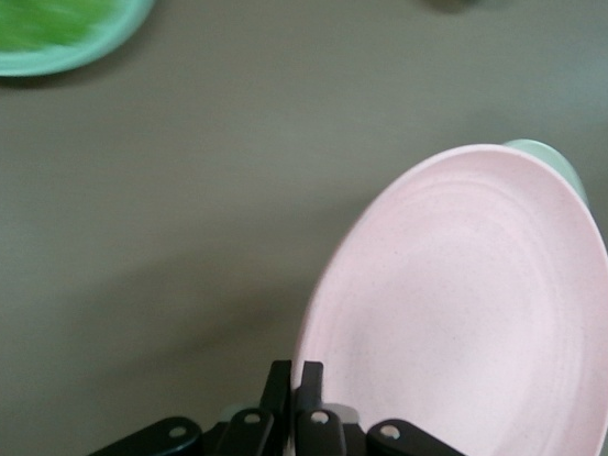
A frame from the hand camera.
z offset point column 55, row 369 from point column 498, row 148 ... 10.7 centimeters
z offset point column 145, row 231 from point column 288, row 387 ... 15.5 centimeters
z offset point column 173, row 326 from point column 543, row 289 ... 10.8 centimeters
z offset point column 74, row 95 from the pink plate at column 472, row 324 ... 9.7 centimeters
